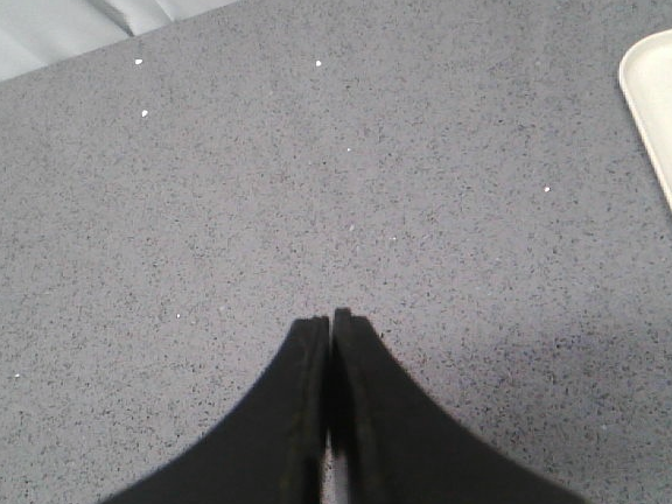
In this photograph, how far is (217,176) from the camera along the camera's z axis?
0.51 m

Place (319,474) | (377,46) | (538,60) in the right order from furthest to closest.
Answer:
(377,46), (538,60), (319,474)

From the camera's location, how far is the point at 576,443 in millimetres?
337

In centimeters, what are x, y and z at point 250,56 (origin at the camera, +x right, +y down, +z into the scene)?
(-8.5, -19.4, 55.8)

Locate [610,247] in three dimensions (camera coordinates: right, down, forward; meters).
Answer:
(0.177, -0.003, 0.374)

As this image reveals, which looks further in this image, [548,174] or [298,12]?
[298,12]

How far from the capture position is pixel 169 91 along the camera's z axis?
0.57 m

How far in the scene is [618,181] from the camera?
38.9 cm

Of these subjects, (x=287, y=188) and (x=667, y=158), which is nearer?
(x=667, y=158)

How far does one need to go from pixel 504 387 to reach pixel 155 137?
0.39m

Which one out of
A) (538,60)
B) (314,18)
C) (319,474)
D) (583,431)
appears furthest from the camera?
(314,18)

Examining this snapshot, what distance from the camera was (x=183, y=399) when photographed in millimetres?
430

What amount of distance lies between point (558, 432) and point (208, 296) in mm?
268

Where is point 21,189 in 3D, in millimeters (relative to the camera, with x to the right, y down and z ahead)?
(-323, -64, 587)

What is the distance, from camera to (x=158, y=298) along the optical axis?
0.47 metres

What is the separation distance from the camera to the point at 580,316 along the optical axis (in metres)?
0.36

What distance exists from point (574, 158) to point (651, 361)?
0.479 ft

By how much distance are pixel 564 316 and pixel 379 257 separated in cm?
13.1

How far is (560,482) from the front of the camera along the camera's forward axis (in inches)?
12.80

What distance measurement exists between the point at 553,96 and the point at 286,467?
16.85 inches

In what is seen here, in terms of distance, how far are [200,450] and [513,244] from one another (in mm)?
355

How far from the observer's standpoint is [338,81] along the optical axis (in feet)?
1.67
